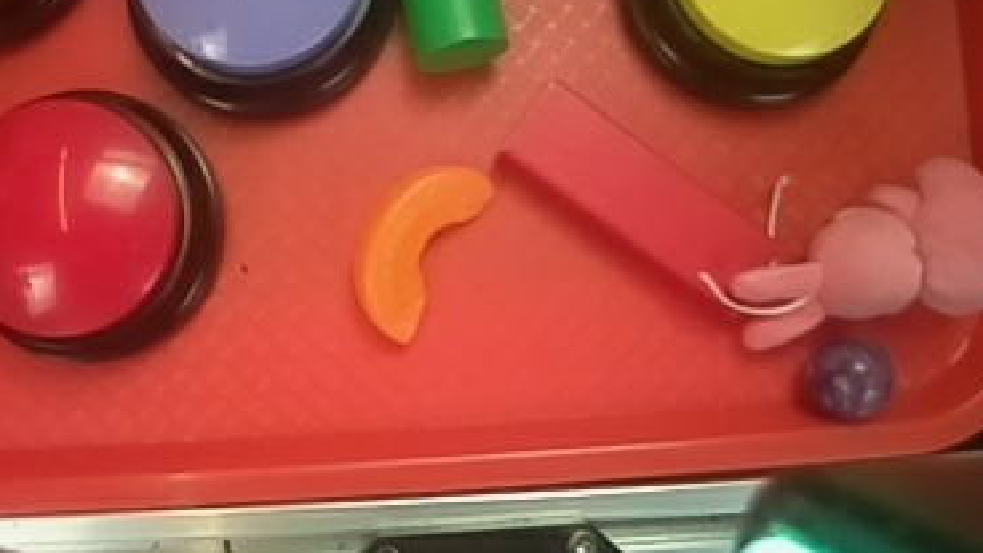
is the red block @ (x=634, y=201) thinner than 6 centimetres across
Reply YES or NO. YES.
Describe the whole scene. A red tray with a textured surface holds several large round push buttons with black bases, along with an orange curved piece, a red block and a green cylinder. On the right, a pink plush toy lies next to a dark purple ball. A metallic surface runs along the bottom of the view, with a dark blurry object in the lower right corner.
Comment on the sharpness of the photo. Slightly soft and blurry
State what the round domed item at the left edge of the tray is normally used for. Being pressed, as a push button
